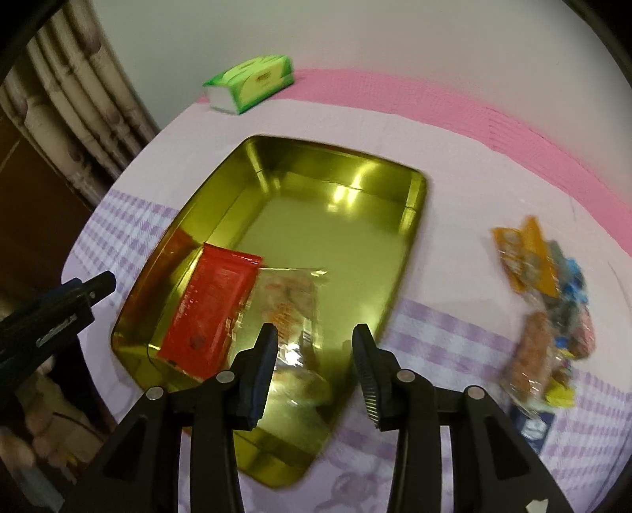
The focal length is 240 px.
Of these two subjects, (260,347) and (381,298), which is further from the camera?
(381,298)

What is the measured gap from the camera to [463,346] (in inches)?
6.57

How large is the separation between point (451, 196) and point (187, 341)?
29.4cm

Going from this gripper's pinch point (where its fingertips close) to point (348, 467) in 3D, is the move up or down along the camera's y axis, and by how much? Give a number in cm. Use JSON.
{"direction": "down", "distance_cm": 11.7}

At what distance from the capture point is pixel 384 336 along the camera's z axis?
0.180 meters

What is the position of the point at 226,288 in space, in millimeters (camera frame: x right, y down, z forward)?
(-72, 16, 191)

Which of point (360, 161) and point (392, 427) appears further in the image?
point (360, 161)

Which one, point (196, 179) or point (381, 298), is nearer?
point (381, 298)

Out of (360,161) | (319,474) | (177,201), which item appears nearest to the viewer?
(319,474)

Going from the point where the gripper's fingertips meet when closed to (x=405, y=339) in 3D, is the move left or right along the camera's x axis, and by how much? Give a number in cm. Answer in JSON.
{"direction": "right", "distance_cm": 7.1}

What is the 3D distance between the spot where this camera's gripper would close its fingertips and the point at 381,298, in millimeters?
81

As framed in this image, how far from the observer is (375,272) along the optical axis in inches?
7.82

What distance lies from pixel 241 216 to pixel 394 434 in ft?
0.791

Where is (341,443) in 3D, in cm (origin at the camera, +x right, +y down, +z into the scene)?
(2.0, 13.1, 14.9)

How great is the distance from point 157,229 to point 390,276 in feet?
0.894

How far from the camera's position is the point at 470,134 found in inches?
10.87

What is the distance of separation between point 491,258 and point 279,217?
8.43 inches

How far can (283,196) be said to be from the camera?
0.794 ft

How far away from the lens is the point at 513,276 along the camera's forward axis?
0.174m

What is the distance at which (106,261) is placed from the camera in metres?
0.261

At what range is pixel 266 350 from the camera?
9.5 cm

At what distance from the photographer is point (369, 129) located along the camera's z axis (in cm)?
28.8

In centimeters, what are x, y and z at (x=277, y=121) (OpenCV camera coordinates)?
(-5.7, -22.3, 32.0)

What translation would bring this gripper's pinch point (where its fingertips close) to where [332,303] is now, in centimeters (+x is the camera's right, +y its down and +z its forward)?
(1.3, -0.9, 6.2)

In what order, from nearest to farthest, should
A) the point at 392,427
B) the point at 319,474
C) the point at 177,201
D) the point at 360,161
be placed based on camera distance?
1. the point at 392,427
2. the point at 319,474
3. the point at 360,161
4. the point at 177,201

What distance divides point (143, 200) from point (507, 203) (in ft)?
1.629

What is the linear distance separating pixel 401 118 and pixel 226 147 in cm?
26.0
